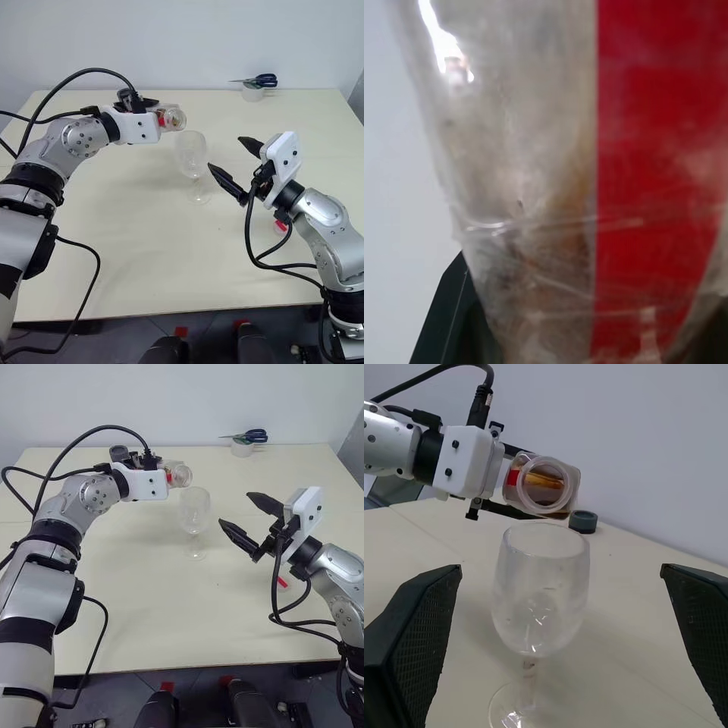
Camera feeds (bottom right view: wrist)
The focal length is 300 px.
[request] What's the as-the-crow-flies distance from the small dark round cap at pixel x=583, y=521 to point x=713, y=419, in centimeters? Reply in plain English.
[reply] Straight-line distance, the small dark round cap at pixel x=583, y=521 to point x=713, y=419: 29.7 cm.
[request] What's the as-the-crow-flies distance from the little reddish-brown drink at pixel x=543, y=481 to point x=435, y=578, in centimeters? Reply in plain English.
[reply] Straight-line distance, the little reddish-brown drink at pixel x=543, y=481 to point x=435, y=578: 14.3 cm.
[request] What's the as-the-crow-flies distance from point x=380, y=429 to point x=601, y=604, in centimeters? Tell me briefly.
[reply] Straight-line distance, point x=380, y=429 to point x=601, y=604: 33.8 cm.
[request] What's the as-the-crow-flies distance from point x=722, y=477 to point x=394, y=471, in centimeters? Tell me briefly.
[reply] Straight-line distance, point x=722, y=477 to point x=394, y=471: 55.2 cm.
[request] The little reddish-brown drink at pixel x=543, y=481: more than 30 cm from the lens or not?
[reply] Nope
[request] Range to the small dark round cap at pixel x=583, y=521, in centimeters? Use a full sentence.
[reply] Measured from the camera, the small dark round cap at pixel x=583, y=521 is 64.9 cm away.
